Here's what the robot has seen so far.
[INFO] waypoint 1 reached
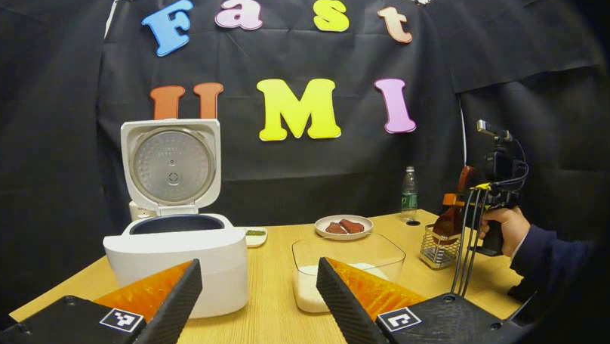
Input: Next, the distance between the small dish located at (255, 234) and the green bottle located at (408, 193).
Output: 51.0 cm
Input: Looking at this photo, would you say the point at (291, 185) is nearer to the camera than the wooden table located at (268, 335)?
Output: No
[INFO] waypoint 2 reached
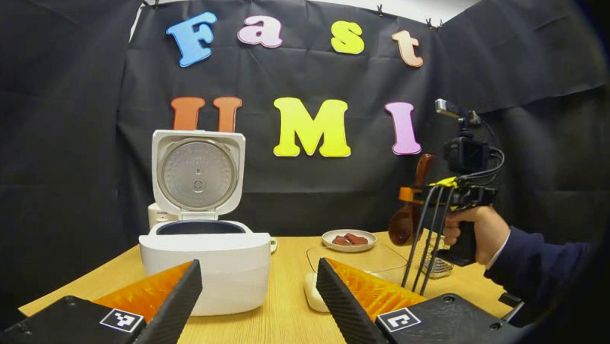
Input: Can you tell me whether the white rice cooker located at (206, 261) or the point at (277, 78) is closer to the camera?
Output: The white rice cooker located at (206, 261)
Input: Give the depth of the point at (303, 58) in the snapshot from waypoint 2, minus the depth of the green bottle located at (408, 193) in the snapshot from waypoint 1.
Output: 23.6 cm
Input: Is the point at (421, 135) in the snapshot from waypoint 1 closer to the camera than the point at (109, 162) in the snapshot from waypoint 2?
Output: No
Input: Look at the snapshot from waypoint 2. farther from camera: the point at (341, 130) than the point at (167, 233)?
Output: Yes
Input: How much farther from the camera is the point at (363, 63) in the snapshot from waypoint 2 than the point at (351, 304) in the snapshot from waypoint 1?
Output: 91.8 cm
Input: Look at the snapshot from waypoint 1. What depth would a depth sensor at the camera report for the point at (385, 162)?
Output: 96.5 cm
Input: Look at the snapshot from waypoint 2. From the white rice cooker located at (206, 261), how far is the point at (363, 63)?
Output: 110.2 cm
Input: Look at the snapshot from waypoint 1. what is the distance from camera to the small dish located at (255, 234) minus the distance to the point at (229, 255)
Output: 42.0 cm
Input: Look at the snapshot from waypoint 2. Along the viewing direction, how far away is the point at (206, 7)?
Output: 87.3 cm
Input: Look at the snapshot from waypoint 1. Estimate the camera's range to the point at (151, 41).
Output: 74.5 cm
